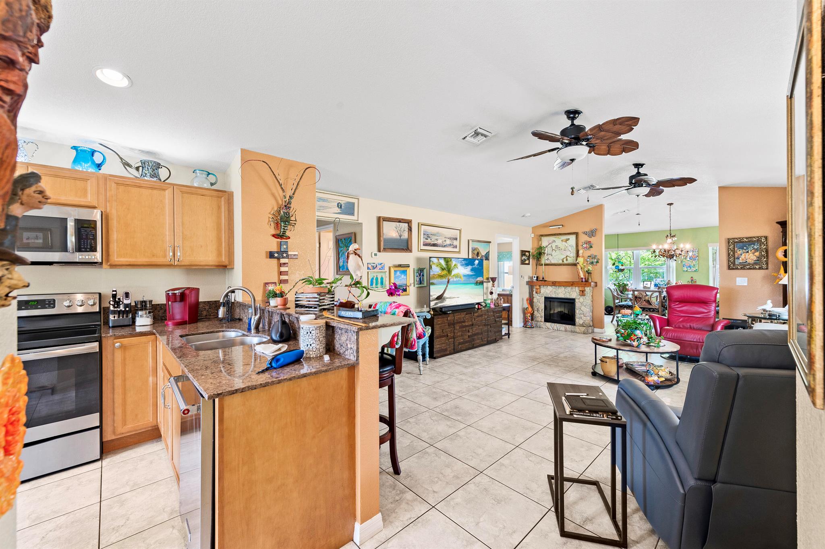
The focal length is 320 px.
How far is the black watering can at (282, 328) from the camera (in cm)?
206.8
